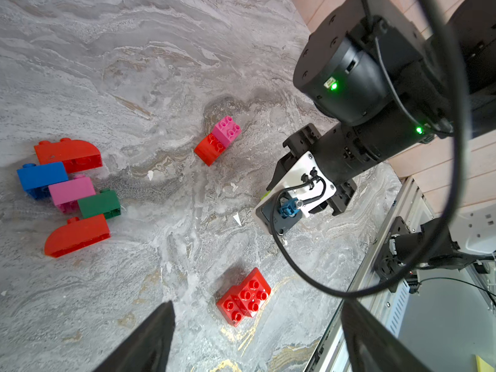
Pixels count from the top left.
To be level with the blue brick @ (37, 176), the gripper must still advance 11 cm.
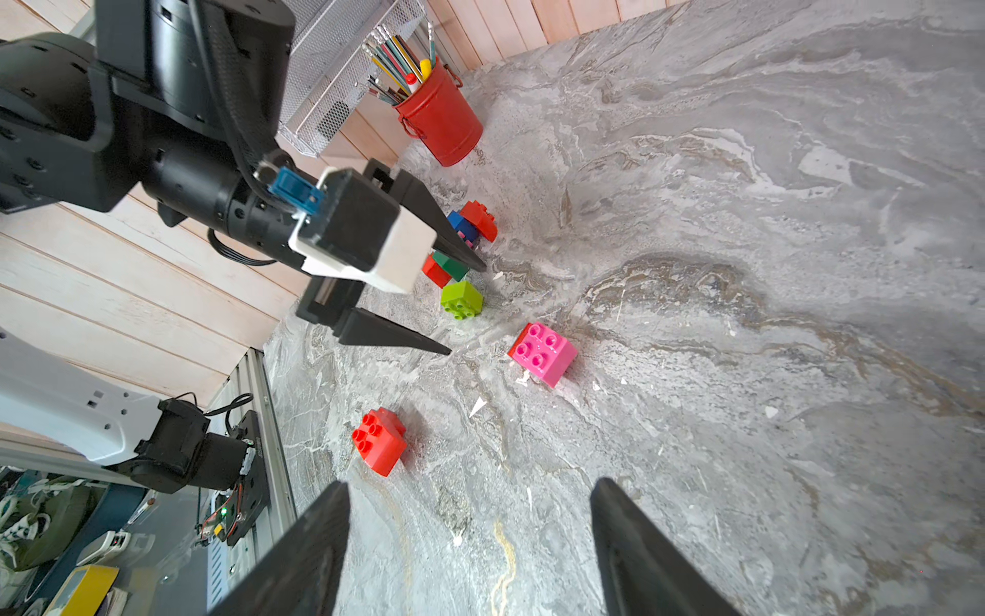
To be level with the small pink brick @ (542, 351), the gripper must still advance 15 cm.
